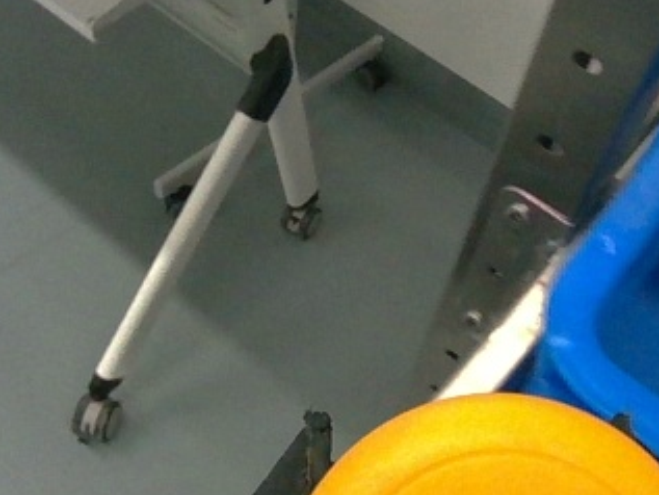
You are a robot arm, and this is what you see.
In camera coordinates, the spot at (601, 57) has a depth of thirty-two centimetres.
As the crow flies, the spot at (585, 252) to the spot at (616, 256) is one centimetre.
Seen from the camera, the spot at (502, 263) lies at a depth of forty-three centimetres.
The distance separating the spot at (605, 288) and the spot at (614, 9) is roughly twelve centimetres.
The distance between the lens and the spot at (585, 252) is twenty-five centimetres.
Between the spot at (605, 288) and the spot at (533, 154), the one lying at greater depth is the spot at (533, 154).
The camera sees the spot at (614, 9) at a depth of thirty-one centimetres.
